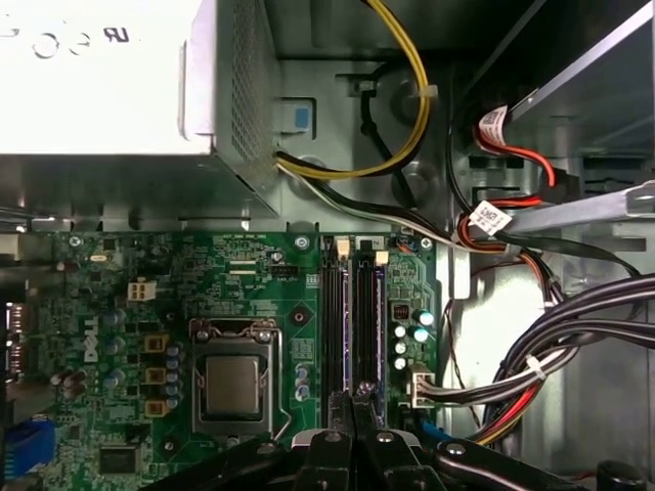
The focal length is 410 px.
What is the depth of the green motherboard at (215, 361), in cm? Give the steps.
Real span: about 23.7 cm
Edges: (28, 361), (436, 361)
Span in the image = 436 - 28 = 408 px
Distance = focal length * real span / span in the image = 410 * 23.7 / 408 = 23.8 cm
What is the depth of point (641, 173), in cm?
24.6
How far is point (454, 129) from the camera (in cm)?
24.6
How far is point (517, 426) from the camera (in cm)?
18.8
